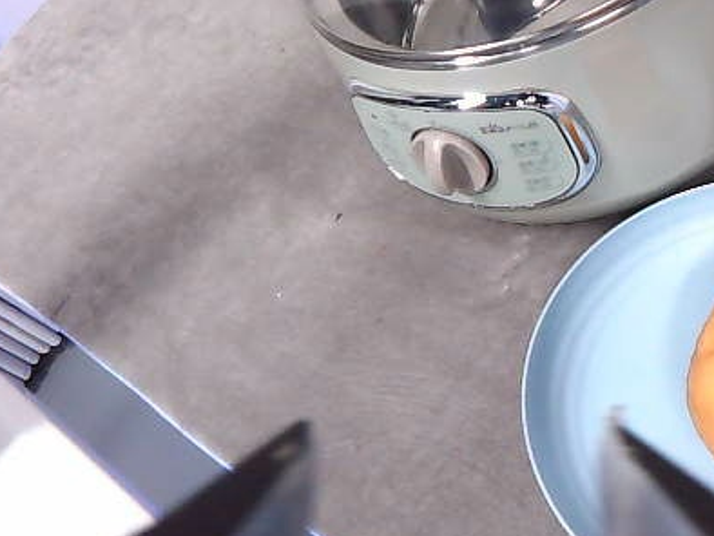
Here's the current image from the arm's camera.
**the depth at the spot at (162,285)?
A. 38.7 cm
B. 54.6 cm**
B

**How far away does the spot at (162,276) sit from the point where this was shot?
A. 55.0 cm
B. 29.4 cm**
A

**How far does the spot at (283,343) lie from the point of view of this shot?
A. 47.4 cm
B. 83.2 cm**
A

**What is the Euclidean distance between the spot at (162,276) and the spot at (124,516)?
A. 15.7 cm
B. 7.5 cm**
A

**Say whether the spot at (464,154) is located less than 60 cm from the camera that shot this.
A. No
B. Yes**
B

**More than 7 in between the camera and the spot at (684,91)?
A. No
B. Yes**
B

